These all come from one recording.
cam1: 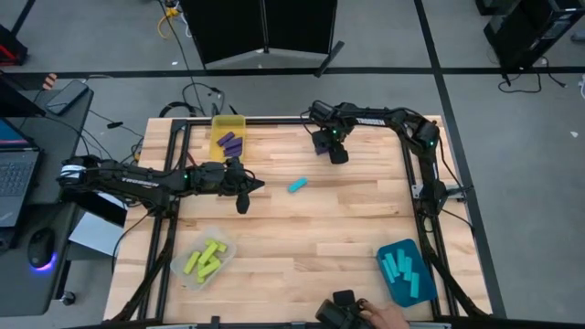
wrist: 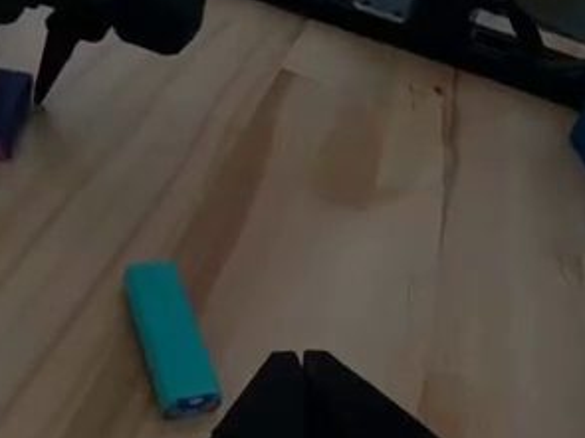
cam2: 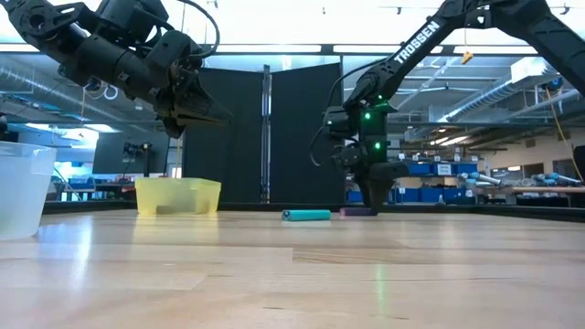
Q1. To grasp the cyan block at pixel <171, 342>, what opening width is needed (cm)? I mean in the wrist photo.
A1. 2.5 cm

